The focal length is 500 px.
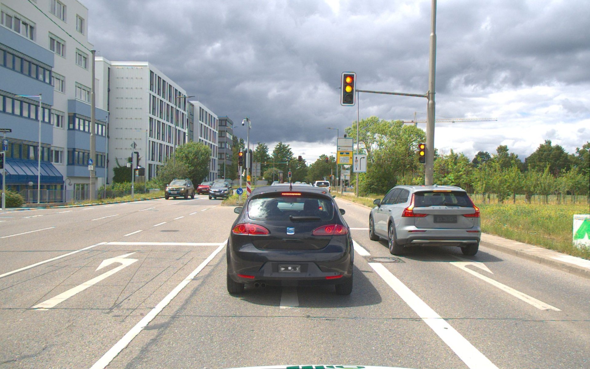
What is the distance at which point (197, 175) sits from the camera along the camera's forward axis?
2406 inches

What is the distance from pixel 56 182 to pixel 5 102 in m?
8.79

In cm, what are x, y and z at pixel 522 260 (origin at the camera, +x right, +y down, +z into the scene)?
(448, 151, 998)

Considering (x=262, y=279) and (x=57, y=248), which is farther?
(x=57, y=248)

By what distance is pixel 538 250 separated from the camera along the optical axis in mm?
10611

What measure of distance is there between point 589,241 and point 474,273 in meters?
3.22

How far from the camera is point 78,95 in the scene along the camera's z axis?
57064mm

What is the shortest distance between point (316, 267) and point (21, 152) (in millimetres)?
45767

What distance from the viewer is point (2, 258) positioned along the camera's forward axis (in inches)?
394

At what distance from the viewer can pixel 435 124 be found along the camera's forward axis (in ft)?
73.6

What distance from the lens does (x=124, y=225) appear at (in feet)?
56.7

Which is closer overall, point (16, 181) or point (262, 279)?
point (262, 279)

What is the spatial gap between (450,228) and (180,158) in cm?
5278

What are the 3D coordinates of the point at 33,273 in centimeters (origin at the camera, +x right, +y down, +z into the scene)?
(-441, 146, 822)

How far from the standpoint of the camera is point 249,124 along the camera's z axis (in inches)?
1543

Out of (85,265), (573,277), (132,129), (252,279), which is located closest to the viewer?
(252,279)

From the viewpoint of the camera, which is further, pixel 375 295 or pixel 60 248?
pixel 60 248

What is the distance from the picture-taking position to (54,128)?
5137 centimetres

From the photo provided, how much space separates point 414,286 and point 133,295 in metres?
4.12

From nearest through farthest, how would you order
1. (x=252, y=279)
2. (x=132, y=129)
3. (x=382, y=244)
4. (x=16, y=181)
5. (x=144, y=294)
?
(x=252, y=279) < (x=144, y=294) < (x=382, y=244) < (x=16, y=181) < (x=132, y=129)

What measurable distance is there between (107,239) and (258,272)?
819cm

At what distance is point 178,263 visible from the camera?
30.7ft

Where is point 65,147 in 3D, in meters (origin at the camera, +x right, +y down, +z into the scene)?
(-25.42, -3.53, 53.86)
